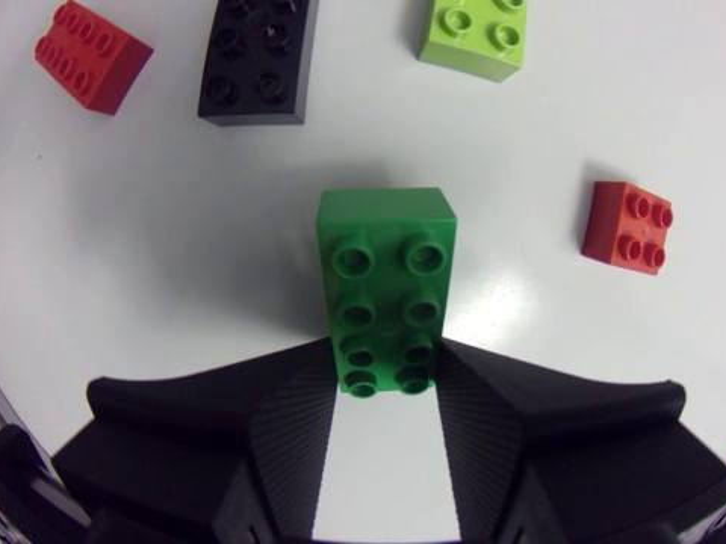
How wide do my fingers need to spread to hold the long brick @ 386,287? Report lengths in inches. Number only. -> 1.2
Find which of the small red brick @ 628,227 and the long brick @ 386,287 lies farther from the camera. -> small red brick
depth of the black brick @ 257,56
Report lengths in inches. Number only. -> 3.3
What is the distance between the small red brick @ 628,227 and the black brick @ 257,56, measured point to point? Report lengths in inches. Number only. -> 5.4
